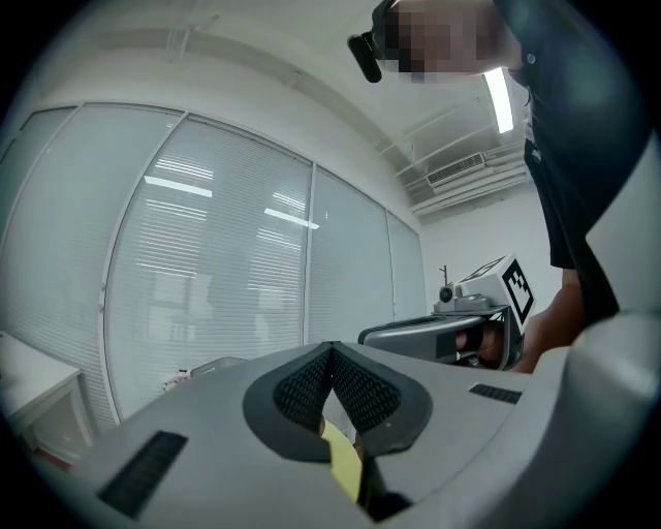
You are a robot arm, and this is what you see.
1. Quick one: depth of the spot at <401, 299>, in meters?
1.722 m
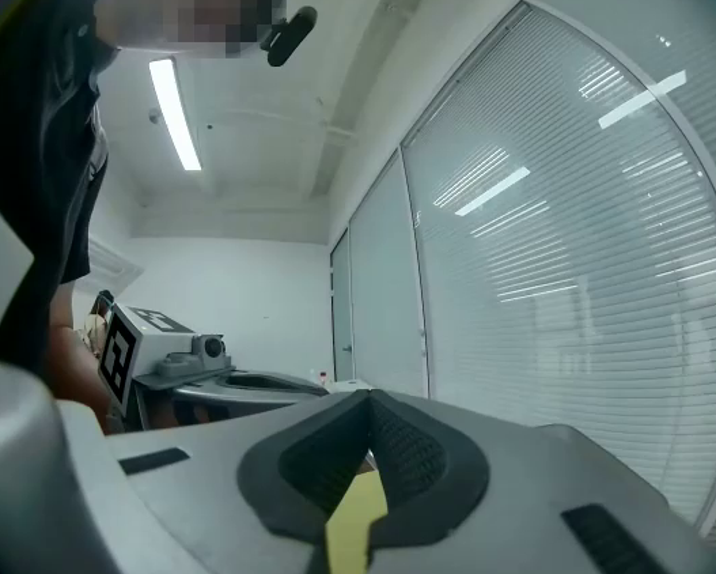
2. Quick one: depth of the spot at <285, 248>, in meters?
2.877 m
